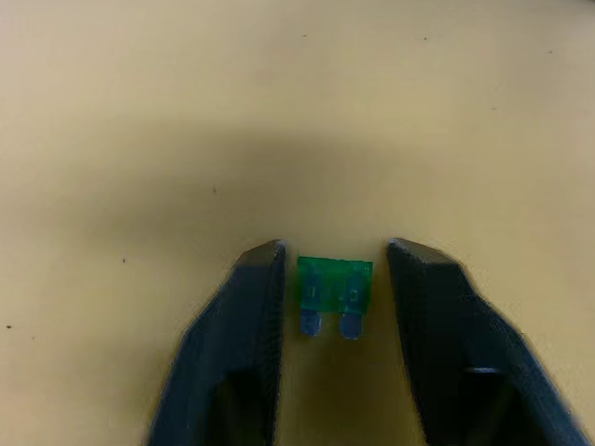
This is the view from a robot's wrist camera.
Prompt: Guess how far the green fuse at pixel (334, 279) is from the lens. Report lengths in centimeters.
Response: 9.0 cm

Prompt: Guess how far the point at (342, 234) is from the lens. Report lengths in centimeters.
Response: 10.1 cm

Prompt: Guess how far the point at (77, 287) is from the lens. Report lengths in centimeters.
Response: 9.7 cm

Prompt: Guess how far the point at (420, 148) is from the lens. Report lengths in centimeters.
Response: 11.1 cm

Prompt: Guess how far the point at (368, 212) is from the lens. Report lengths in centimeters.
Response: 10.3 cm

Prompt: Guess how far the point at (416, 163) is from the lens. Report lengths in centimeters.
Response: 10.9 cm

